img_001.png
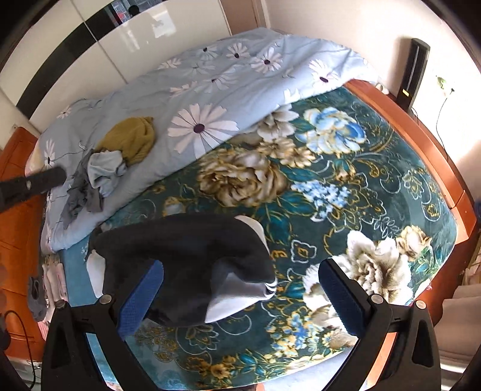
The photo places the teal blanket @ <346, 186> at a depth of 0.36 m.
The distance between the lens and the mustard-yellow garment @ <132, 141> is 0.49 m.
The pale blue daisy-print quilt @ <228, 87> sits 0.52 m from the camera.
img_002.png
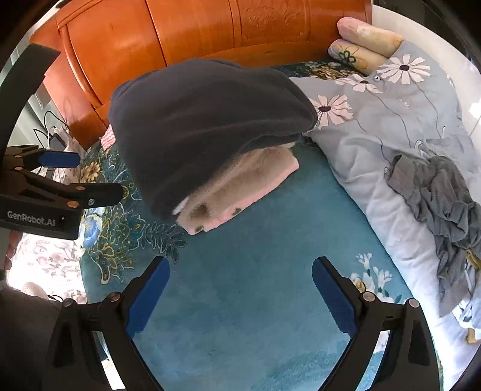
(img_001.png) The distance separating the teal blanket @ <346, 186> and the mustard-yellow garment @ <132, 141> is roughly 0.61 m.
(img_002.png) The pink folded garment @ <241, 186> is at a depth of 0.29 m.
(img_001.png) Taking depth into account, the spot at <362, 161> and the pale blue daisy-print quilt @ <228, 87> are 0.46 m apart.
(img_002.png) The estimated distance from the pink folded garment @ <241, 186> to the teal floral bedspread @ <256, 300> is 0.18 m.
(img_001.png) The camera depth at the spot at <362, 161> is 0.37 m.
